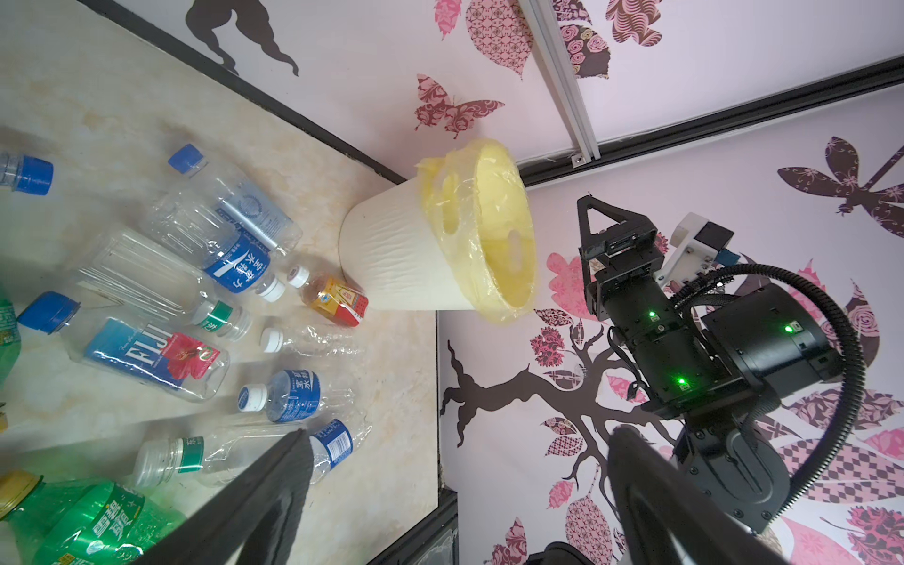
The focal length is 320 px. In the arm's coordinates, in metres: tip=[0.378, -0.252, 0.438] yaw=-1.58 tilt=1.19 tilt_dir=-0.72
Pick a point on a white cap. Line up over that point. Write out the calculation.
White cap: at (271, 338)
Spot straight below the gripper: (77, 404)
Offset right in the picture ≈ 0.154 m
Offset up in the picture ≈ 0.071 m
Picture right, in the arm's axes = (cos(yaw), sin(yaw)) = (cos(-1.58), sin(-1.58)) = (-0.009, -1.000)
Picture up, in the arm's axes = (-sin(yaw), cos(yaw)) = (1.000, -0.009)
Move = offset right · picture right + offset up · picture up = 0.154 · (-0.009, -1.000) + 0.071 · (1.000, -0.009) = (0.070, -0.155) m
New position = tip + move = (0.378, -0.252) + (0.070, -0.155) = (0.448, -0.407) m
Distance to move = √(0.070² + (-0.155)²) = 0.170 m
Lined up to begin with (within 0.02 m)? 0.170 ≥ 0.02, so no
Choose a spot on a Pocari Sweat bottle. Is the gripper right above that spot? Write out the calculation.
Pocari Sweat bottle: at (233, 195)
Spot straight below the gripper: (77, 404)
Offset right in the picture ≈ 0.064 m
Offset up in the picture ≈ 0.227 m
Picture right, in the arm's axes = (cos(yaw), sin(yaw)) = (cos(-1.58), sin(-1.58)) = (-0.009, -1.000)
Picture up, in the arm's axes = (-sin(yaw), cos(yaw)) = (1.000, -0.009)
Move = offset right · picture right + offset up · picture up = 0.064 · (-0.009, -1.000) + 0.227 · (1.000, -0.009) = (0.226, -0.066) m
New position = tip + move = (0.378, -0.252) + (0.226, -0.066) = (0.604, -0.318) m
Distance to move = √(0.226² + (-0.066)²) = 0.235 m
Lined up (within 0.02 m)? 0.235 ≥ 0.02, so no
